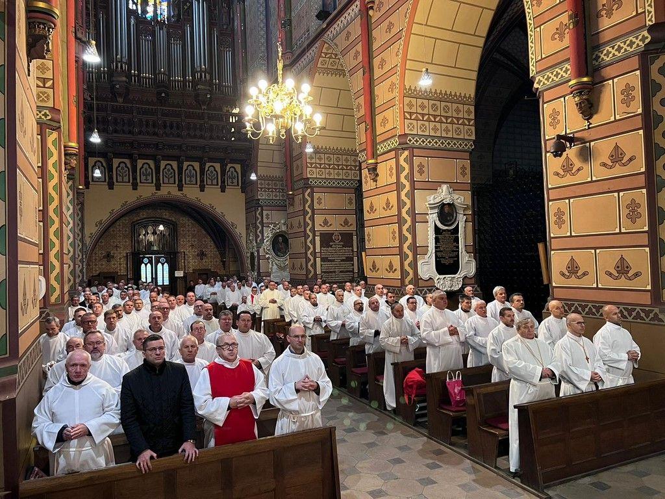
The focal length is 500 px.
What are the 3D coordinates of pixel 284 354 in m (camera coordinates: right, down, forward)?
(-0.48, 1.04, 4.93)

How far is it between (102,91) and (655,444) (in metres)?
21.6

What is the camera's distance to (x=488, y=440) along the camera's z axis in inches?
213

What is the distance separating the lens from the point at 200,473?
12.3ft

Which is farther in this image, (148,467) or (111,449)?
(111,449)

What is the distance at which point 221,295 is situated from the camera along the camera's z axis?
1984 cm

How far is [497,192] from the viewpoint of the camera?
14492mm

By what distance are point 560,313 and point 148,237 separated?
788 inches

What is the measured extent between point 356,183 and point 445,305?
30.7ft

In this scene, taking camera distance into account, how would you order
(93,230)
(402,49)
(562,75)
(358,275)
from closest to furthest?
(562,75), (402,49), (358,275), (93,230)

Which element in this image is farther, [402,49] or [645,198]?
[402,49]

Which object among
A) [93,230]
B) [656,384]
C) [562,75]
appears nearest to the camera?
[656,384]

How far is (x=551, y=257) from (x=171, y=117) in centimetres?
1851

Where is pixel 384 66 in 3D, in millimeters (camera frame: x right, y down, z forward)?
(1213, -4296, 11711)

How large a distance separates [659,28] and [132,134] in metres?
19.4

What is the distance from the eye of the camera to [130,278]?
73.8 feet

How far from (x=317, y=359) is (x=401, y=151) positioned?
7.22m

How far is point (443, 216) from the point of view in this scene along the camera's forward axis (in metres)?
11.1

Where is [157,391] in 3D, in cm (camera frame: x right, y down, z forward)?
(-136, 111, 388)

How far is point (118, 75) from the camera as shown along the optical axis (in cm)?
2038

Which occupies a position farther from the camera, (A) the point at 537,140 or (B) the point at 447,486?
(A) the point at 537,140

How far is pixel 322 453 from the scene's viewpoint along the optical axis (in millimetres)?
4234

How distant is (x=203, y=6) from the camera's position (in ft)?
76.2
